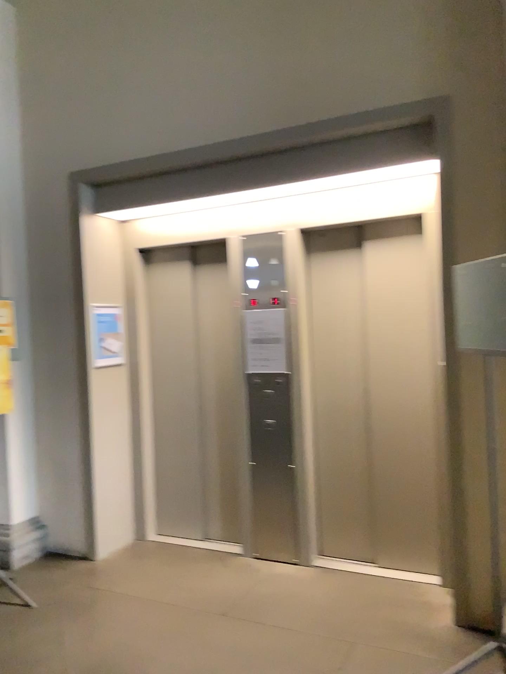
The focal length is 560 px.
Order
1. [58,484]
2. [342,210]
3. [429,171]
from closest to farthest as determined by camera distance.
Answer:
[429,171], [342,210], [58,484]

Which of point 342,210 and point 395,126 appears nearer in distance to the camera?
point 395,126

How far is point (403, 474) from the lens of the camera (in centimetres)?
351

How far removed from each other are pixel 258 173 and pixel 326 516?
2.27m

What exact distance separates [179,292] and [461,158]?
2194mm

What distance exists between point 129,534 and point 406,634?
218 cm

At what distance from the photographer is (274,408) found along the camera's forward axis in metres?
3.72

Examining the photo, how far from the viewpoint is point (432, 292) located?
133 inches

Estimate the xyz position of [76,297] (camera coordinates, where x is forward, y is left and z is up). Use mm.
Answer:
(3955, 1236, 227)

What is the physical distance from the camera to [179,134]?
355 cm

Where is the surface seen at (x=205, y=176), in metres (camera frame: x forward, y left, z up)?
(3.56, 0.29, 0.97)

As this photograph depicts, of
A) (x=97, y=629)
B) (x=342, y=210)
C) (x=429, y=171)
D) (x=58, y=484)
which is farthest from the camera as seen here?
(x=58, y=484)

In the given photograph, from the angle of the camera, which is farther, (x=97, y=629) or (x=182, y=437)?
(x=182, y=437)

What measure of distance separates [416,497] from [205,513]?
1.57 meters

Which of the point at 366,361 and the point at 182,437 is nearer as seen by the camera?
the point at 366,361

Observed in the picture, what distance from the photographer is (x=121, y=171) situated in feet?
12.3

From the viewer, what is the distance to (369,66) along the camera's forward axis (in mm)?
3014

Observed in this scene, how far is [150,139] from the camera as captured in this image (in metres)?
3.65

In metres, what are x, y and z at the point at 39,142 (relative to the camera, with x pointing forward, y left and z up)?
(4.04, 1.53, 1.35)

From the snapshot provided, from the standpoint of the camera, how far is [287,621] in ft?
9.66

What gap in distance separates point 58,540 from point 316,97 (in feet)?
11.3

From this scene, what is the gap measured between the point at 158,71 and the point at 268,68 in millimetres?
784

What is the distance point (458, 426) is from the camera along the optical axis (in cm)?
288
